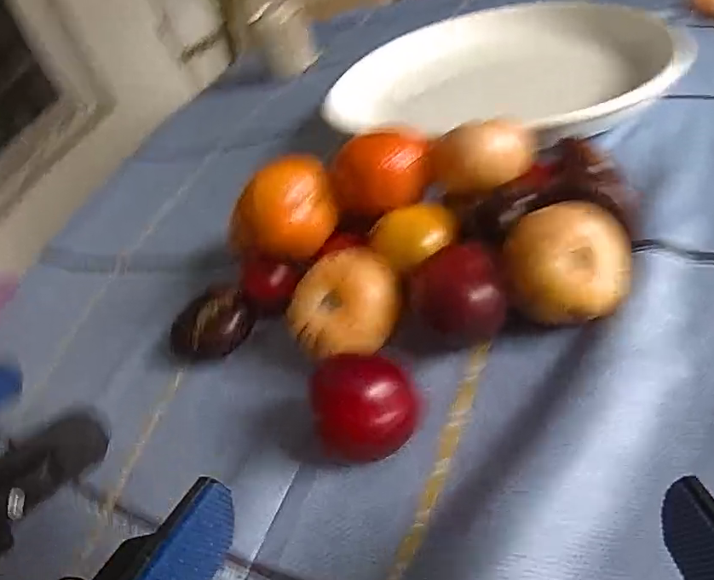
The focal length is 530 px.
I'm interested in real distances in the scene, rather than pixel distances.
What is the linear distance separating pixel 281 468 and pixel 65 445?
0.102 meters

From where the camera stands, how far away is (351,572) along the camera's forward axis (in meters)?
0.165

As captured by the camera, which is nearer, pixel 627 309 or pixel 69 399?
pixel 627 309

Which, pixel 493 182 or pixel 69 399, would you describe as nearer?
pixel 493 182

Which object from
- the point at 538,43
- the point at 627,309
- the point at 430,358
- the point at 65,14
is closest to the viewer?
the point at 627,309

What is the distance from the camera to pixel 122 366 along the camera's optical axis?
31.6cm

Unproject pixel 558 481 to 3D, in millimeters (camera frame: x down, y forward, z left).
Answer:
(64, 157, -66)

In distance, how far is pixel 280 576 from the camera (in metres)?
0.174

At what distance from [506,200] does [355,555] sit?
159mm

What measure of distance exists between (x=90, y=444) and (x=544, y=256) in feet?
0.565

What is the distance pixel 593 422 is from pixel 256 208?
17.6cm

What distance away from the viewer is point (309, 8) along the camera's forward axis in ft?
4.764

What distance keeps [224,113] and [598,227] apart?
20.13 inches

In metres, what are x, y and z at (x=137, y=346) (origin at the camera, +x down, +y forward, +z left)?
(0.034, 0.324, 0.146)

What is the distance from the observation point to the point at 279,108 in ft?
1.750

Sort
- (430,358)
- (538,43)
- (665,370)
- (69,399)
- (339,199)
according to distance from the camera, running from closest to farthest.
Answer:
(665,370), (430,358), (339,199), (69,399), (538,43)

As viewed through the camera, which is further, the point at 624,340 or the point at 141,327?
the point at 141,327

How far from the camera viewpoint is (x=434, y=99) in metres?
0.396

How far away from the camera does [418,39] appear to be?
0.438 metres

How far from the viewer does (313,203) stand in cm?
24.6

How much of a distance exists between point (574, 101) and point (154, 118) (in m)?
1.471

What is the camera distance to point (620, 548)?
0.439 feet

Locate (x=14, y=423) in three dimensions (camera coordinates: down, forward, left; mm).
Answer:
(92, 330, 269)
